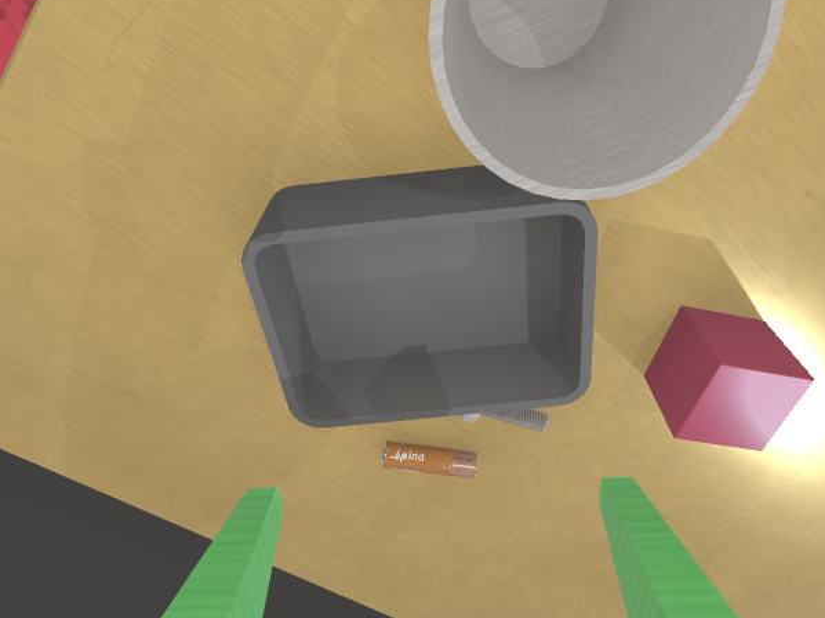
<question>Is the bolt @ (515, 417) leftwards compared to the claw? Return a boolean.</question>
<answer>False</answer>
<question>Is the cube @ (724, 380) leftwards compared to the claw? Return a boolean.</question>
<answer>False</answer>
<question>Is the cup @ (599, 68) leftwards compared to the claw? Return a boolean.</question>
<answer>False</answer>
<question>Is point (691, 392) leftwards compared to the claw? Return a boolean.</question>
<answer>False</answer>
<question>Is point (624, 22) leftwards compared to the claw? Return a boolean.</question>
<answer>False</answer>
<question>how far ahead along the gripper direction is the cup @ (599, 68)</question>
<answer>10.6 centimeters.</answer>
